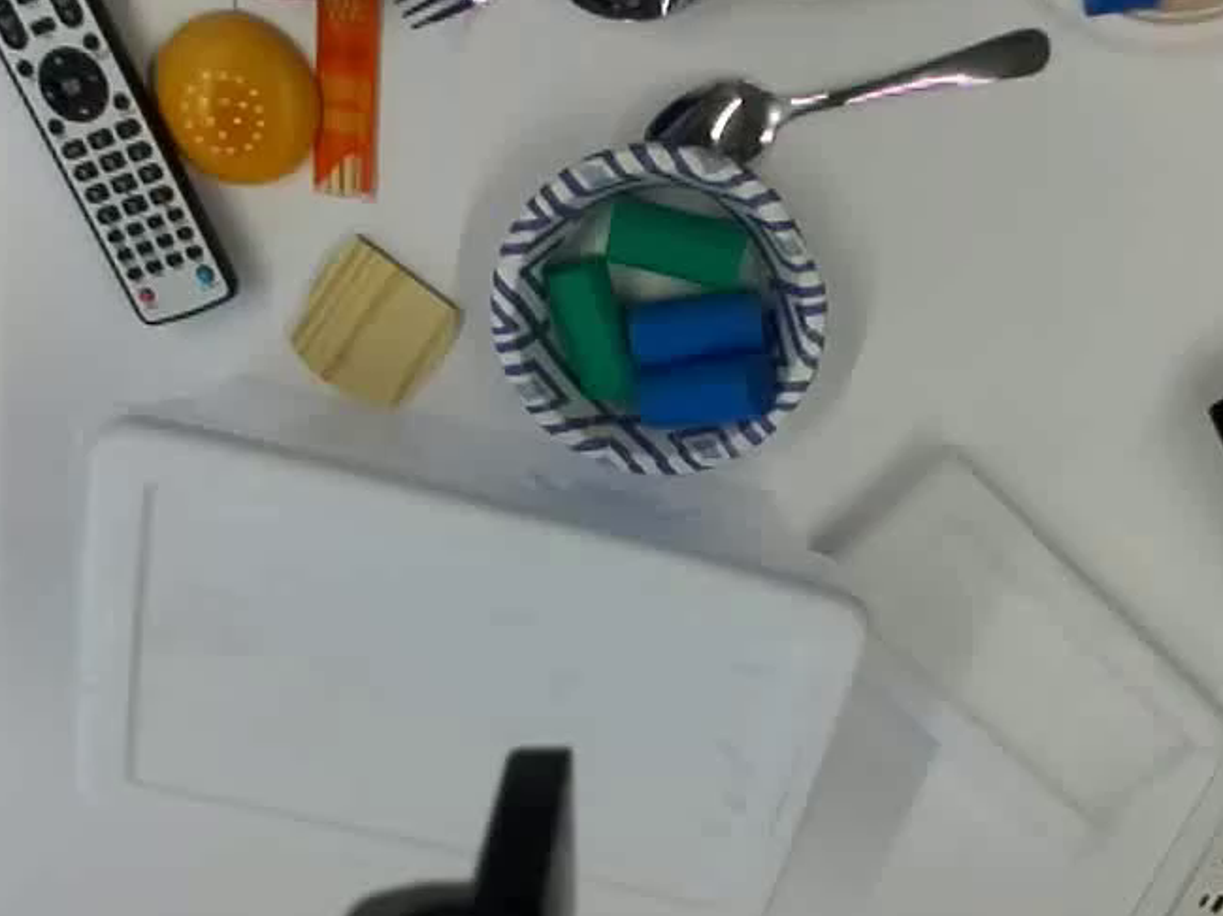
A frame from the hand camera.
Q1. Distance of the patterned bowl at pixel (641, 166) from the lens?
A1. About 593 mm.

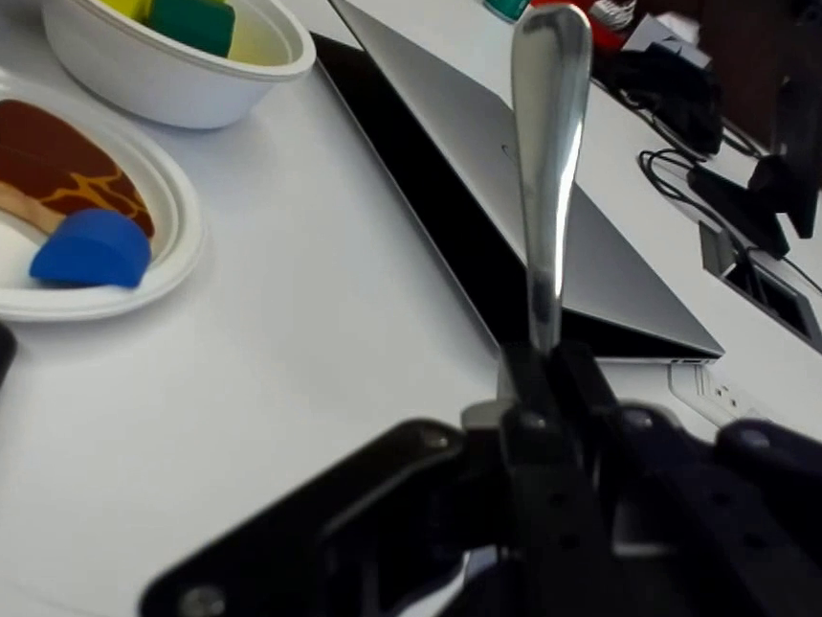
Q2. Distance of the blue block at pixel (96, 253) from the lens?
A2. About 247 mm.

